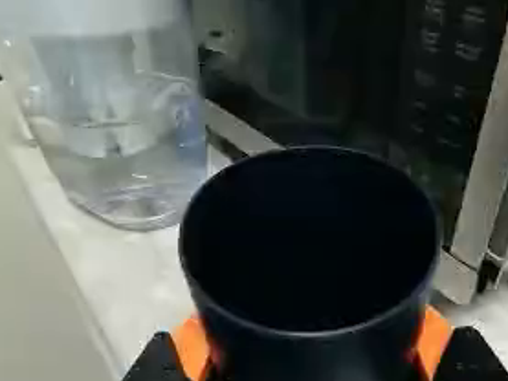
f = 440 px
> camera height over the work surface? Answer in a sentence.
The camera is 25.5 centimeters above the work surface.
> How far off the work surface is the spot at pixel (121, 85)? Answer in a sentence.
Relative to the work surface, the height of the spot at pixel (121, 85) is 14.1 centimeters.
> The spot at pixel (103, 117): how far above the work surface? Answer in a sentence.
Measured up from the work surface, the spot at pixel (103, 117) is at 11.3 centimeters.
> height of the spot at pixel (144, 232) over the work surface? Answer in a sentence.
The spot at pixel (144, 232) is 0.0 centimeters above the work surface.
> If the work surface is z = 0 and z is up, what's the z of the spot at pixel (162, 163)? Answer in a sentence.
Measured up from the work surface, the spot at pixel (162, 163) is at 6.9 centimeters.
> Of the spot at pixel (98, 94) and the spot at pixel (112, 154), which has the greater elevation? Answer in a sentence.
Of the spot at pixel (98, 94) and the spot at pixel (112, 154), the spot at pixel (98, 94) is higher.
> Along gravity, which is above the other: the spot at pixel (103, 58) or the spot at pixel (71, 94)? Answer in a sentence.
Of the spot at pixel (103, 58) and the spot at pixel (71, 94), the spot at pixel (103, 58) is higher.
